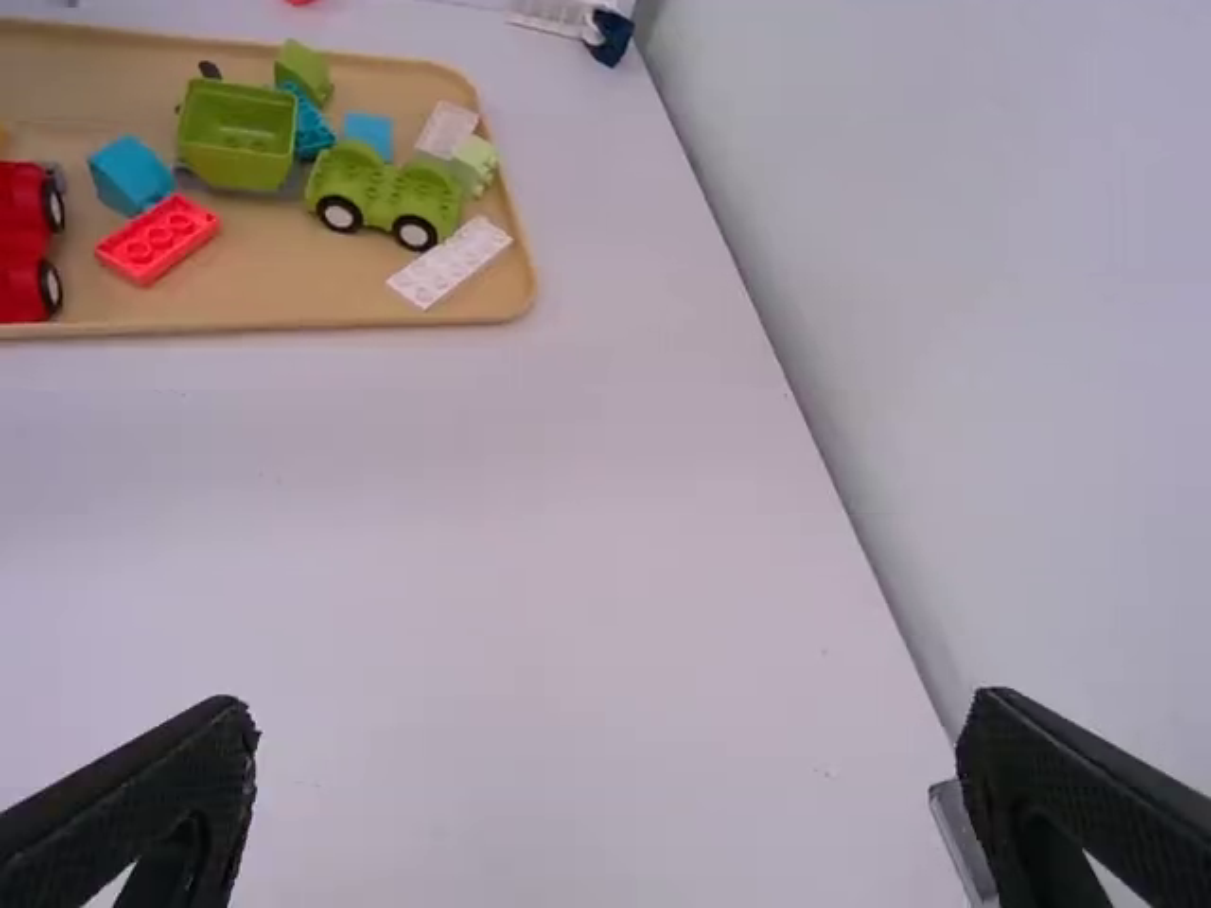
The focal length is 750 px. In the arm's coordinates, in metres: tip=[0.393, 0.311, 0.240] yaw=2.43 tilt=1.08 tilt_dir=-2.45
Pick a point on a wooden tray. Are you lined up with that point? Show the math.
Wooden tray: pixel (275, 269)
Going straight down, the gripper lands at: (420, 898)
Gap right in the image ≈ -0.136 m
Gap up in the image ≈ 0.332 m
Image right, in the arm's axes = (cos(yaw), sin(yaw)) = (cos(2.43), sin(2.43)) = (-0.757, 0.653)
Image up, in the arm's axes = (-sin(yaw), cos(yaw)) = (-0.653, -0.757)
Move = gap right * image right + gap up * image up = -0.136 * (-0.757, 0.653) + 0.332 * (-0.653, -0.757) = (-0.114, -0.340) m
Goal = tip + move = (0.393, 0.311) + (-0.114, -0.340) = (0.279, -0.029) m
Distance to move = sqrt((-0.114)^2 + (-0.340)^2) = 0.359 m
Lined up (within 0.02 m)? 0.359 >= 0.02, so no
